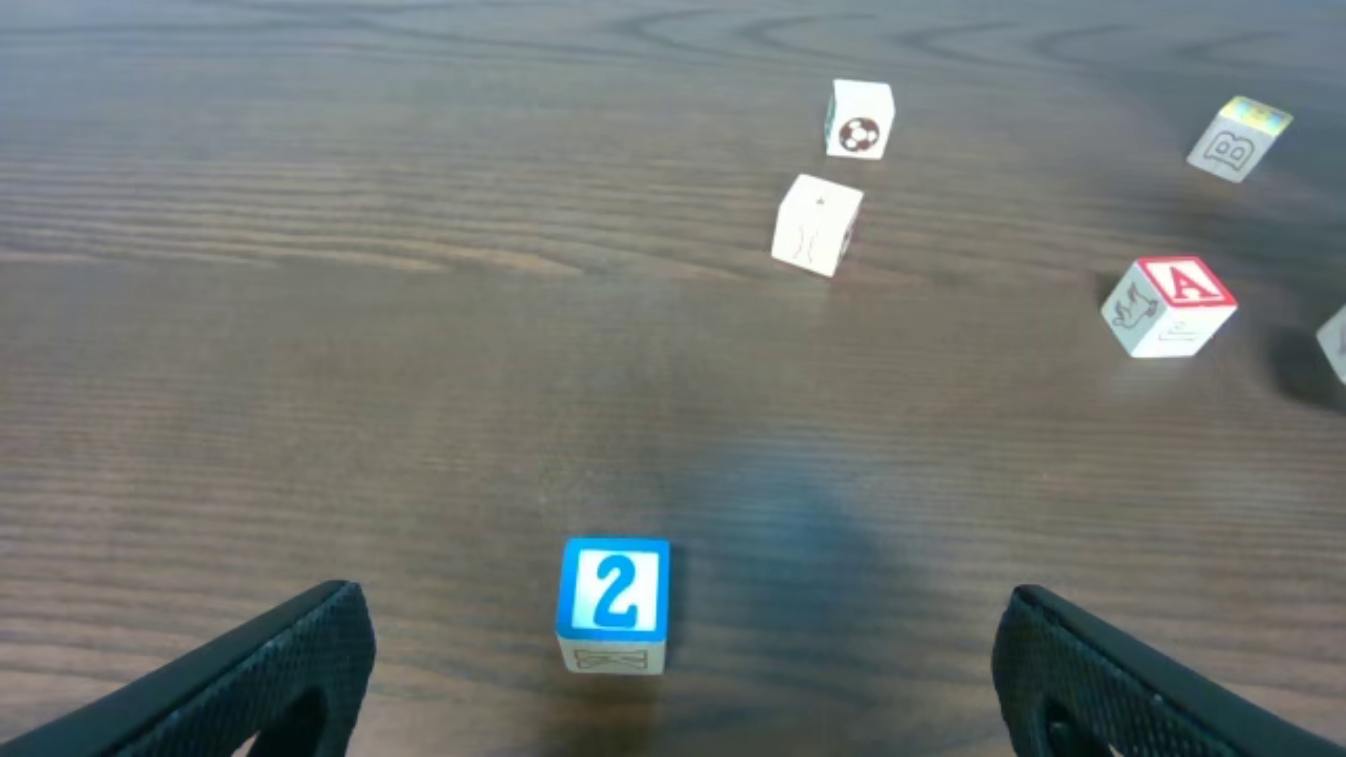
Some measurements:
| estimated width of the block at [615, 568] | 2.9 centimetres |
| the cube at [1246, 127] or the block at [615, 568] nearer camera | the block |
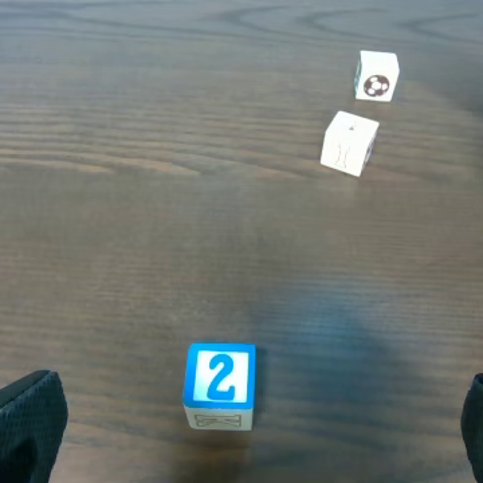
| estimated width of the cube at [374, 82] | 3.4 centimetres |
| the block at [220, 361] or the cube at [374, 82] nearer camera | the block |
